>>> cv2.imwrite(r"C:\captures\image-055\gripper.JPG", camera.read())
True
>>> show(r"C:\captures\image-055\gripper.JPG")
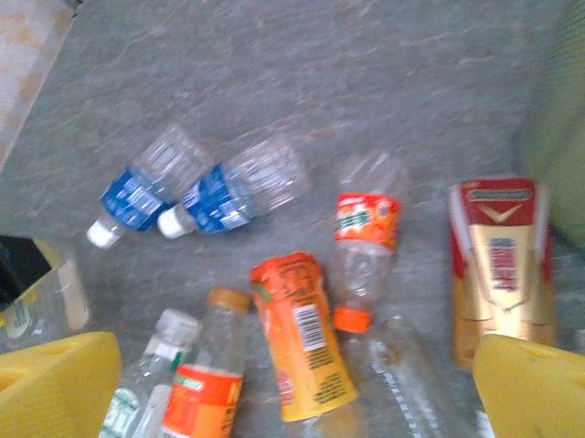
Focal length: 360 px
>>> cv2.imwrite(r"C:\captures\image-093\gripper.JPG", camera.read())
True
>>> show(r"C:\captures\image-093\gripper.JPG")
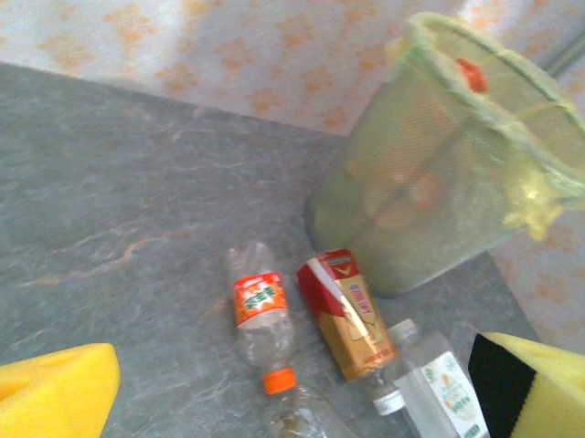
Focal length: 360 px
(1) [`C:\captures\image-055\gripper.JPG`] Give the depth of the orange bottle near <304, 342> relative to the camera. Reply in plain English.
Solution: Maybe 27.6 cm.
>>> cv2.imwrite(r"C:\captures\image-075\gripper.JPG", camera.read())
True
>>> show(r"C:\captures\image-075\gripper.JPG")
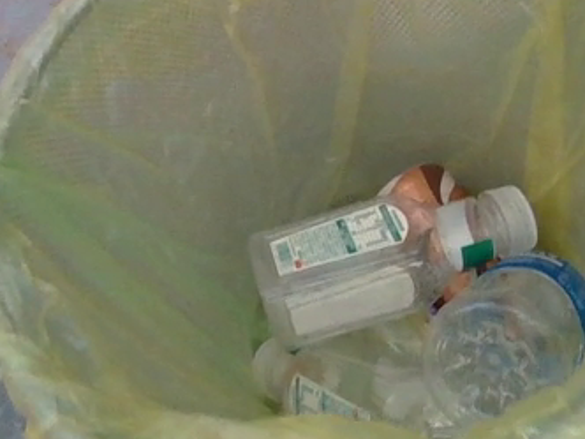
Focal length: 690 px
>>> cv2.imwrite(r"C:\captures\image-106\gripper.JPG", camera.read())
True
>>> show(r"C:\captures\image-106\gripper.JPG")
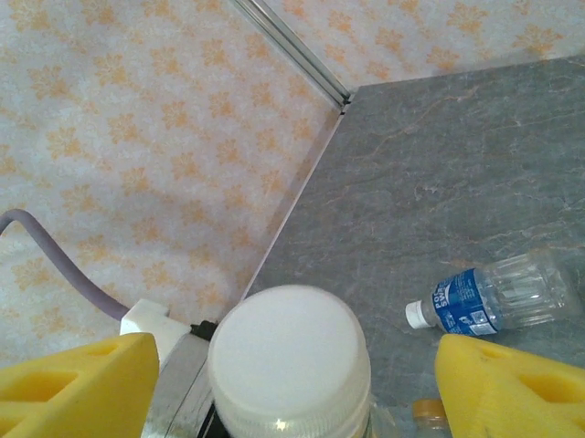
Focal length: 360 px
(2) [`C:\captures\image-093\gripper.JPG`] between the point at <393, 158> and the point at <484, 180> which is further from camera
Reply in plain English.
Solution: It would be the point at <393, 158>.
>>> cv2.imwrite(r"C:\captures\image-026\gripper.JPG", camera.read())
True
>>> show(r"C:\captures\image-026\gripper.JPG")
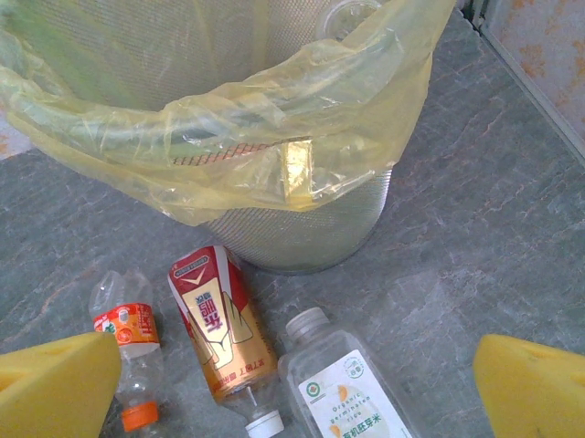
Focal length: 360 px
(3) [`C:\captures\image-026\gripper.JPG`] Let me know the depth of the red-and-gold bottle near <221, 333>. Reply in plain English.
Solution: 31.9 cm or so.
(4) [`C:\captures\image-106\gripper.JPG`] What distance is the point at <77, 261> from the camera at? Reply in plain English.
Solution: It's 62.3 cm away.
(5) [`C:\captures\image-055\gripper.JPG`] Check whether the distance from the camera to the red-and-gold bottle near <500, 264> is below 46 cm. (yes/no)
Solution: yes
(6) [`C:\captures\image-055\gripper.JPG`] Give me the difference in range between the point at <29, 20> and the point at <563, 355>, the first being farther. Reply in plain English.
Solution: The point at <29, 20> is 54.8 cm farther back.
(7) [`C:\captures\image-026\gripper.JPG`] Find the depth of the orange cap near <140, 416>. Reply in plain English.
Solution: Roughly 32.9 cm from the viewpoint.
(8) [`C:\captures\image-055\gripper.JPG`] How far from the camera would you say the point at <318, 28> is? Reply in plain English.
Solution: That's 43.9 cm.
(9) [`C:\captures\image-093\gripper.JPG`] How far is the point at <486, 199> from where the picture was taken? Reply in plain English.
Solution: It's 32.6 cm away.
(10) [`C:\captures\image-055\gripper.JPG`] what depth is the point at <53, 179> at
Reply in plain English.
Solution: 50.8 cm from the camera.
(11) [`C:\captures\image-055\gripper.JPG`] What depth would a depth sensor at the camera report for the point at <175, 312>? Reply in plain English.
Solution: Depth: 34.6 cm.
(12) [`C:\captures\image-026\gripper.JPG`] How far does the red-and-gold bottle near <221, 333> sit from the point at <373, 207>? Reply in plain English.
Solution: They're about 17.7 cm apart.
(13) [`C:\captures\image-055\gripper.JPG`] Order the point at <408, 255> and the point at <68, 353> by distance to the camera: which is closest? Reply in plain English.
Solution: Closer: the point at <68, 353>
